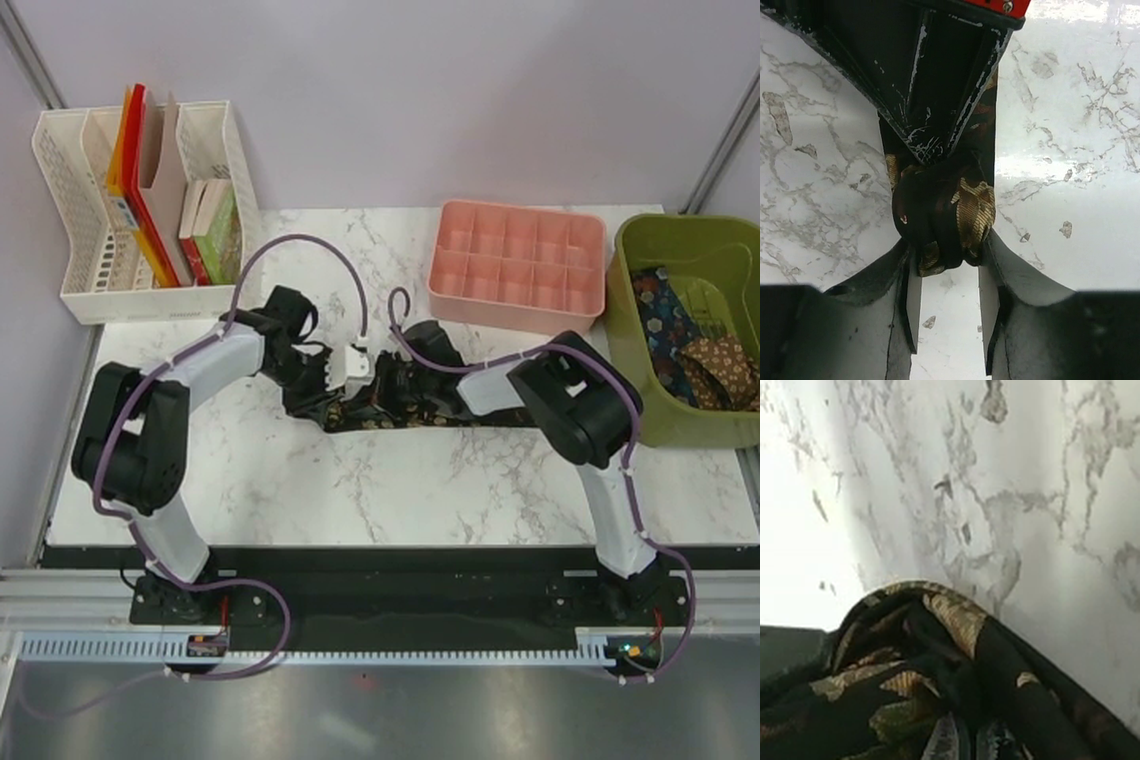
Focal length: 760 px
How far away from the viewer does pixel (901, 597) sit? 0.163 metres
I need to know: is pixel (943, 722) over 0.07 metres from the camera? yes
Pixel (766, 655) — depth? 0.158 metres
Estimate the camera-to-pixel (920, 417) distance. 0.143 metres
